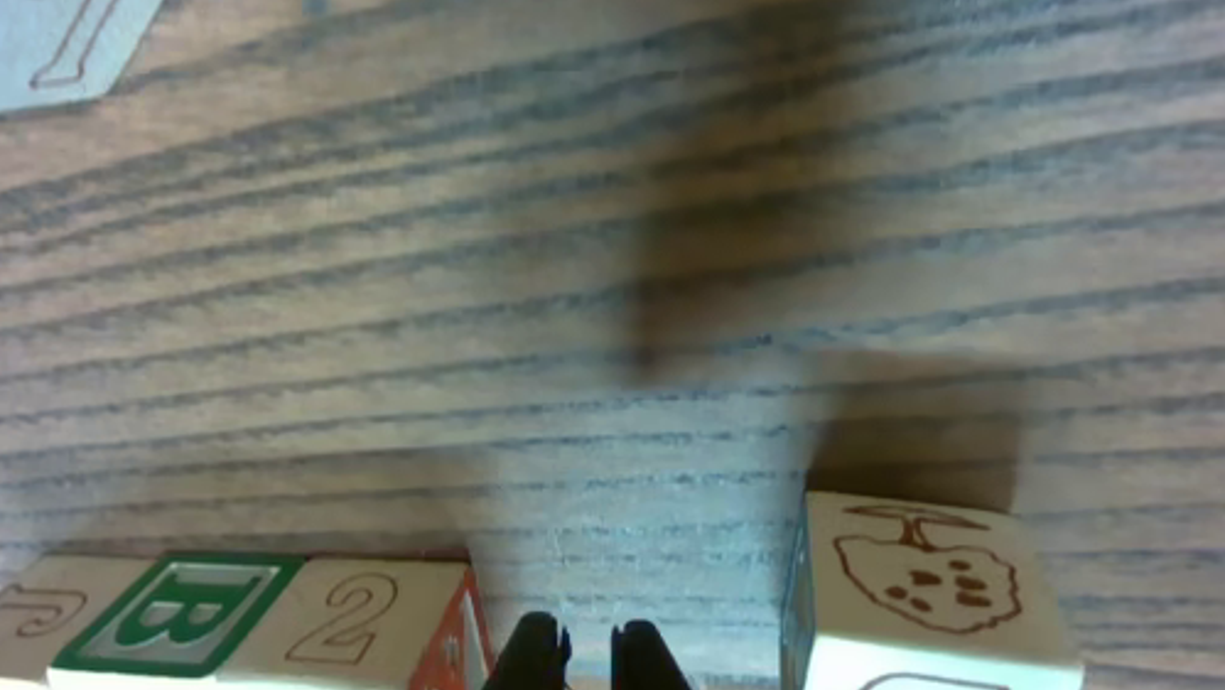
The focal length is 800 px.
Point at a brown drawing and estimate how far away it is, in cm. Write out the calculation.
Pixel: (951, 588)
Edges: (838, 553), (1017, 585)
Size in the image = sqrt((1017 - 838)^2 + (585 - 553)^2) = 182 px
True size: about 2.2 cm
Distance = focal length * true size / size in the image = 800 * 2.2 / 182 = 9.7 cm
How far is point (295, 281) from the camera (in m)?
0.119
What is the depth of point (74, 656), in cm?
12.3
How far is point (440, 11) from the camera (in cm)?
9.9
